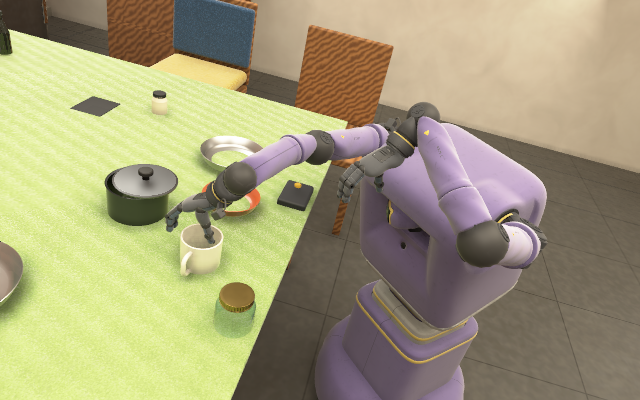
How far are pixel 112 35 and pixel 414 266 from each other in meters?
3.25

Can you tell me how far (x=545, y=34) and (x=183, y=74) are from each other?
3050 millimetres

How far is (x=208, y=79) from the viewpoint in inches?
107.73

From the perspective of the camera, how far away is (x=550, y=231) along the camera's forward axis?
10.607 feet

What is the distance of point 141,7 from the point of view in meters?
3.45

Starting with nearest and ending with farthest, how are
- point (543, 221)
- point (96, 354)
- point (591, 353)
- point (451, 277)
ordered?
point (96, 354)
point (451, 277)
point (591, 353)
point (543, 221)

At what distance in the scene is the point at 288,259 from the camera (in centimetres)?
125.5

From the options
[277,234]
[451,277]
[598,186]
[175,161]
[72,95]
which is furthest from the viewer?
[598,186]

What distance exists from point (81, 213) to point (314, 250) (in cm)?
147.1

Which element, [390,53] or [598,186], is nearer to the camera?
[390,53]

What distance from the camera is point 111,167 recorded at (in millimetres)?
1443

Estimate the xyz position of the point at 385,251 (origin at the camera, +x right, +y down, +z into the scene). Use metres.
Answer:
(0.195, 0.154, 1.425)

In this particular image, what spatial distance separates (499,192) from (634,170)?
13.489 ft

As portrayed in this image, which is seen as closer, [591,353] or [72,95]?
[72,95]

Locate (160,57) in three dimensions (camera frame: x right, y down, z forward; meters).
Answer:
(-1.208, -1.079, 3.617)

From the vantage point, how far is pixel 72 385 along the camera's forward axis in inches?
33.69

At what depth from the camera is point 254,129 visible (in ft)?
6.05

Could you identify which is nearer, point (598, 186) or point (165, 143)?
point (165, 143)

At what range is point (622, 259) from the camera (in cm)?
311.6

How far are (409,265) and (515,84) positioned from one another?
3501 millimetres

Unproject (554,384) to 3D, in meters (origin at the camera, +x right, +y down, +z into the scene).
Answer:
(1.042, 0.820, 2.123)

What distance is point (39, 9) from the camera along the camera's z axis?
372.9cm

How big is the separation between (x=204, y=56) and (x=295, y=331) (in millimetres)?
1813
